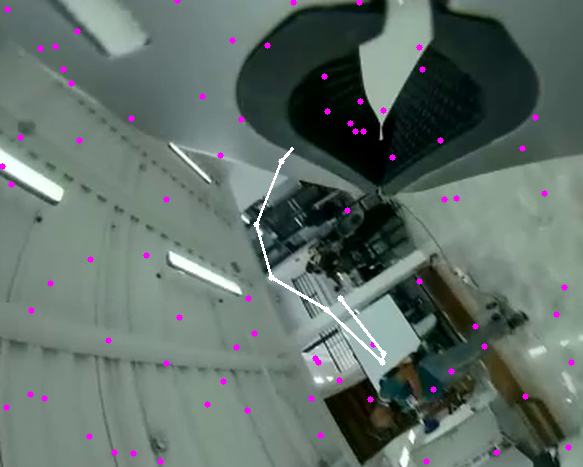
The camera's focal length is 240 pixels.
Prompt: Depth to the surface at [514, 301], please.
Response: 1.4 meters

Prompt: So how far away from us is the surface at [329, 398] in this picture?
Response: 3.4 meters

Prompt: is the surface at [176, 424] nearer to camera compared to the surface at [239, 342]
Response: yes

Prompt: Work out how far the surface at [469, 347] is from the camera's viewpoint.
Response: 1.6 meters

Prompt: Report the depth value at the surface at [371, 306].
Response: 3.1 meters

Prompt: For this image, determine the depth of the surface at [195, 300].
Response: 3.1 meters

